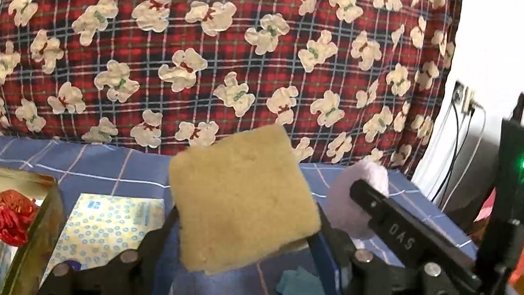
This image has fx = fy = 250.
**Width of the square yellow sponge greater than 0.02 metres?**
yes

**Please estimate how far the gold tin box at [47, 232] lies from the square yellow sponge at [241, 193]. (in metres)**
0.218 metres

**Please report the distance between the lens and the square yellow sponge. (in metres)**
0.100 metres

